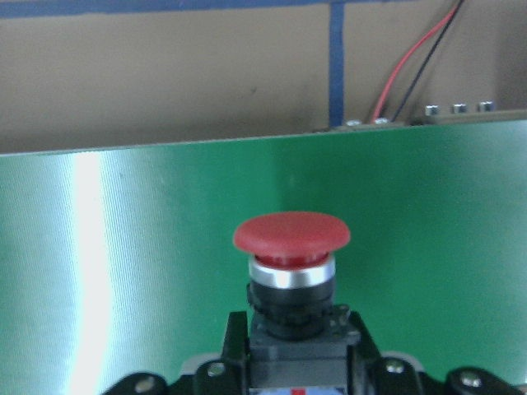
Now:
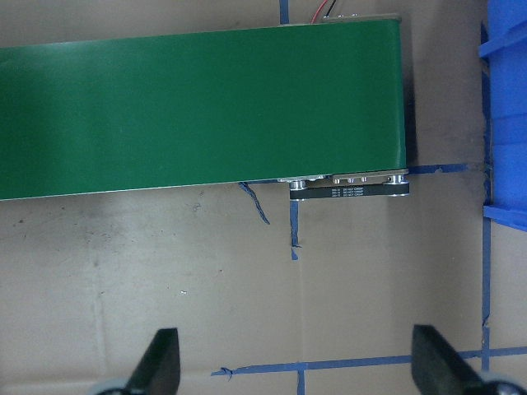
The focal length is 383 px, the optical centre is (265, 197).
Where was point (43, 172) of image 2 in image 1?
out of view
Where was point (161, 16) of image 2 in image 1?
[94, 73]
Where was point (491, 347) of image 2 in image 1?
out of view
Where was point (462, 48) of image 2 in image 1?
out of view
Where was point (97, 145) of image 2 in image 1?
out of view
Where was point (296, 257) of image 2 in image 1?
out of view
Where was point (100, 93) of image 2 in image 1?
out of view
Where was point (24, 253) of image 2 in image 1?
out of view
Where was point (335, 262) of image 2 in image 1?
out of view
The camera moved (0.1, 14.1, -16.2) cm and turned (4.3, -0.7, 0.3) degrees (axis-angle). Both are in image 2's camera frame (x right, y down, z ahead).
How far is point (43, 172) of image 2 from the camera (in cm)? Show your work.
In image 1: out of view, so can't triangulate
Depth ≈ 38.7 cm
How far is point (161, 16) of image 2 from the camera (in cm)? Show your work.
In image 1: (94, 73)
Lens distortion: small
With the camera's turn undone = (94, 73) rotated by (-4.3, 0.7, -0.3) degrees = (103, 105)
Disparity in y = 105 - 16 = 89 px
Pixels from centre = 105 - 197 = -92 px
Depth = (focal length * move down - pixels from centre * move ahead) / disparity = (383 * 14.1 - (-92) * (-16.2)) / 89 = (5400.3 - 1490.4) / 89 = 3909.9 / 89 = 43.9 cm
